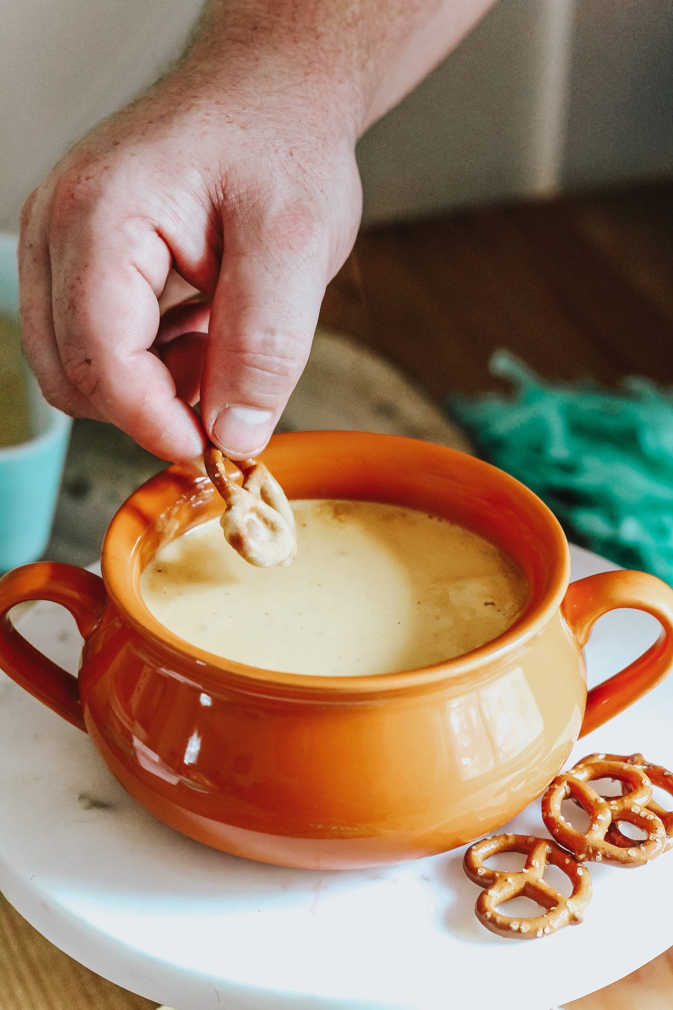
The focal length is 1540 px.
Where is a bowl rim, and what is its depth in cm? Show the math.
Location: (287, 682)
Opposite edges: (105, 585), (561, 593)
Apparent size = sqrt((561 - 105)**2 + (593 - 585)**2) = 456 px
True size ~ 12.8 cm
Distance from the camera = focal length * true size / apparent size = 1540 * 12.8 / 456 = 43.2 cm
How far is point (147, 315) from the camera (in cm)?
49.8
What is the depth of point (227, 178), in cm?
51.1
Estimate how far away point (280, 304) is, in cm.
49.0
